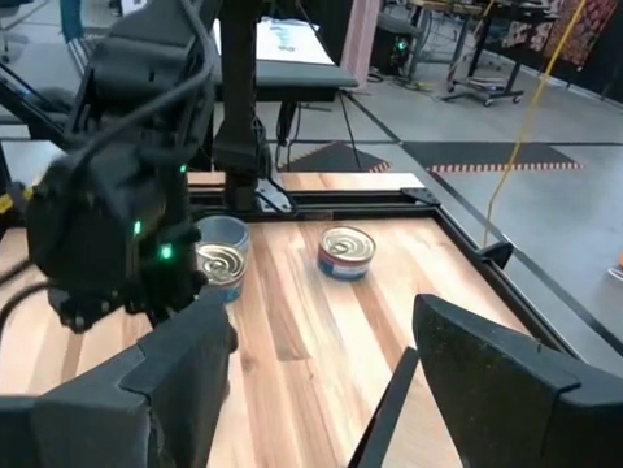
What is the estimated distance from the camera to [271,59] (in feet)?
3.424

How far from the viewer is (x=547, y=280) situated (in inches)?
87.76

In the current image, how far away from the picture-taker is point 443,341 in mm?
90

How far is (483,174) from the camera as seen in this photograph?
319.9 cm

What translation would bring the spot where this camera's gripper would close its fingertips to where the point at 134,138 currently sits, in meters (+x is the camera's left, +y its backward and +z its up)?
(0.116, -0.150, 0.079)

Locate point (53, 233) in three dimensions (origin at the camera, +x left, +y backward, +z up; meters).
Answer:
(0.142, -0.223, 0.000)

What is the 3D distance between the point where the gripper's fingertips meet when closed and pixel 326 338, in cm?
44.0

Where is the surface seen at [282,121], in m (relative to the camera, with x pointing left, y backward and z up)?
(0.103, -1.457, 0.388)

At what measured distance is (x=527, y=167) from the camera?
342.9cm

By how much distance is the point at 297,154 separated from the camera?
10.035ft

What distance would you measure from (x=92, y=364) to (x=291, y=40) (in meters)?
1.014

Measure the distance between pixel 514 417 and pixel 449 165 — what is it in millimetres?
3387

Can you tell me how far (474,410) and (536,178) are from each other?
3648mm

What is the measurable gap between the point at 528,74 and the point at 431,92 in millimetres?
1843

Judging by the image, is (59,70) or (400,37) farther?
(400,37)

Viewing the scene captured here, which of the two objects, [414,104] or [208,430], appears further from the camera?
[414,104]

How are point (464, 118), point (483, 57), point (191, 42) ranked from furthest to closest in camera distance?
point (483, 57), point (464, 118), point (191, 42)

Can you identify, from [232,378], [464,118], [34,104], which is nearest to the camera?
[232,378]

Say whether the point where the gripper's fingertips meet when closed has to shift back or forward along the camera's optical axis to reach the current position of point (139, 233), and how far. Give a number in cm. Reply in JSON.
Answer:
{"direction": "forward", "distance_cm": 12.5}

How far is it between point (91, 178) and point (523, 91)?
5911 millimetres

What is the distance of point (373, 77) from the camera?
16.577ft

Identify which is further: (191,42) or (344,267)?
(344,267)

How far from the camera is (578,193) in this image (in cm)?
316.3

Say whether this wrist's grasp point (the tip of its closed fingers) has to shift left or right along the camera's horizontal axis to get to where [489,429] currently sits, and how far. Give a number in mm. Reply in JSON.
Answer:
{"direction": "right", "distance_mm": 27}

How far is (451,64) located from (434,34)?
0.474 m

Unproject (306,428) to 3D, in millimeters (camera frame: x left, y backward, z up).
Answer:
(5, -431, -200)

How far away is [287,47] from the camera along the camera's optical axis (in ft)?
3.694
